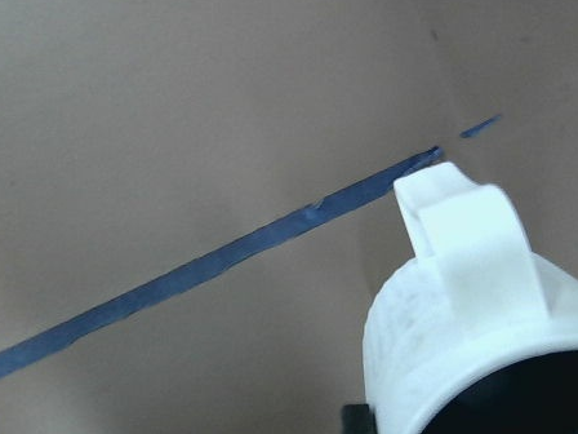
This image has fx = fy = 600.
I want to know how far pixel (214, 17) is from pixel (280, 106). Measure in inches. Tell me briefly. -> Estimated: 1.9 inches.
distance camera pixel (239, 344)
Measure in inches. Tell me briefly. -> It's roughly 10.6 inches from the lens.
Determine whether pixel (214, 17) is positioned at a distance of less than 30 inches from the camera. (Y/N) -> Y.
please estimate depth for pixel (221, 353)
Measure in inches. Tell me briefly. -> Close to 10.6 inches.
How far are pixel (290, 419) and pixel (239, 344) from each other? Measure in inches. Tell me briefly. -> It's about 1.6 inches.
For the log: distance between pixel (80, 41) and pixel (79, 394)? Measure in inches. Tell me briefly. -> I'd say 6.1 inches.
